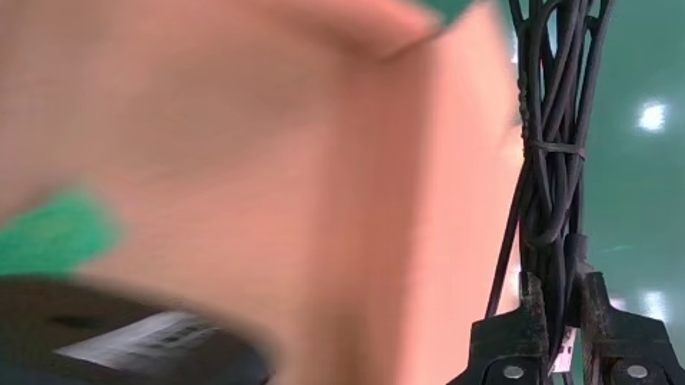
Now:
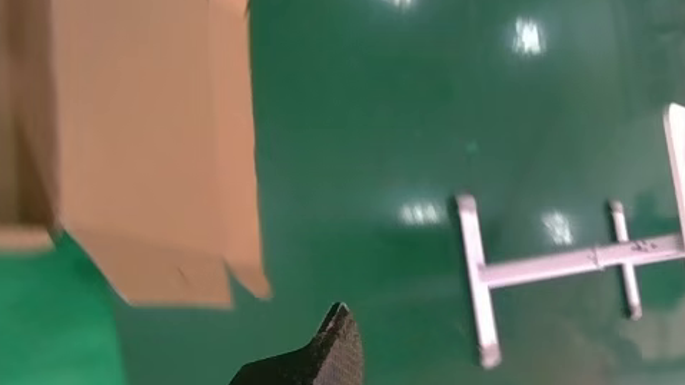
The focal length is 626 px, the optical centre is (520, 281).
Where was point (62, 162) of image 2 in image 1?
[369, 349]
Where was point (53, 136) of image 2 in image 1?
[367, 322]
